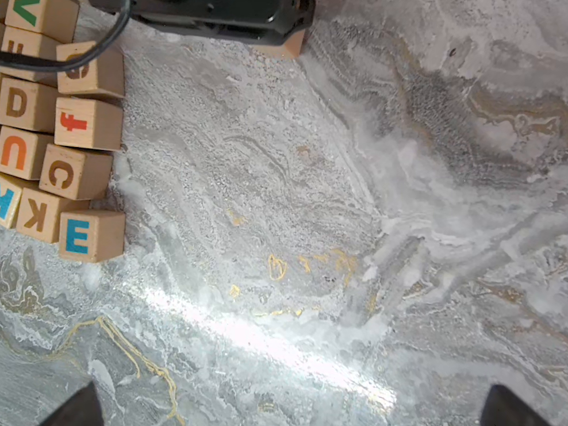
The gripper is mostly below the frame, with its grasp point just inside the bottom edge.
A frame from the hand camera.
Camera frame vertical offset sign from the gripper's centerline for the letter block at pixel (88, 119): up
the letter block at pixel (88, 119) left or right of hand: left
fingertip approach distance the letter block at pixel (88, 119): 18 centimetres
